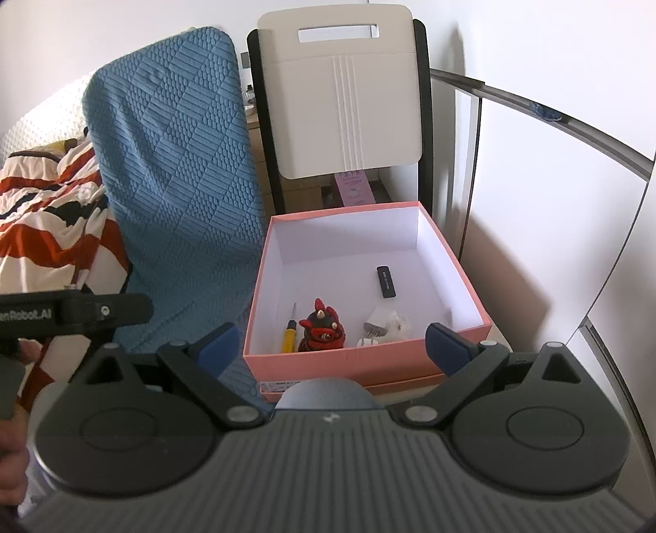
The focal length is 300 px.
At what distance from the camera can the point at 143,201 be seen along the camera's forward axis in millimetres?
576

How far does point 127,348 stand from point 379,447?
25.02 inches

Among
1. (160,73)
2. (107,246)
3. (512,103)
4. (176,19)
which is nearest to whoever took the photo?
(512,103)

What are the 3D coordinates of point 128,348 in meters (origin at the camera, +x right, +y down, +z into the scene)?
(-0.411, 0.205, 0.483)

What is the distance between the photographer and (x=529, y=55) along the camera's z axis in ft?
1.050

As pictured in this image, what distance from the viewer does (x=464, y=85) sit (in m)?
0.533

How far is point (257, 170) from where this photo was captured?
0.617 meters

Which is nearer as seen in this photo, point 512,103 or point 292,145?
point 512,103

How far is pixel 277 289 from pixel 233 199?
0.208 m

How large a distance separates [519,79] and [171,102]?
25.04 inches

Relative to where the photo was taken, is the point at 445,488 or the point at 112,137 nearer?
the point at 445,488

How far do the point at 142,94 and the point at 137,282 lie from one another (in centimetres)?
43.1

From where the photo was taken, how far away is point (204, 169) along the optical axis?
1.846ft

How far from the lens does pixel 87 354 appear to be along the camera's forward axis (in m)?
0.425

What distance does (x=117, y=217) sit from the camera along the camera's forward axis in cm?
57.2

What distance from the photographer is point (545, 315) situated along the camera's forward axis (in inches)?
15.81

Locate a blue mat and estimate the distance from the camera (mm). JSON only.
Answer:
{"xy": [176, 176], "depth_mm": 563}

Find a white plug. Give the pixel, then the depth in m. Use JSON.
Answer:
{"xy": [375, 326], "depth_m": 0.469}

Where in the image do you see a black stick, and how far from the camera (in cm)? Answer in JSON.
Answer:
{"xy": [385, 282], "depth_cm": 57.3}

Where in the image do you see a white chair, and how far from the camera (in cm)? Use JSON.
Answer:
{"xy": [348, 103], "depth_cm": 53.6}

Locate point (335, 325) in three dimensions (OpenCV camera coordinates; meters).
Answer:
(0.004, 0.110, 0.416)

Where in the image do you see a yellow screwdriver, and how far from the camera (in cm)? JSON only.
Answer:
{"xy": [289, 333], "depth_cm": 48.7}

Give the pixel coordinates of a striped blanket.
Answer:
(45, 205)
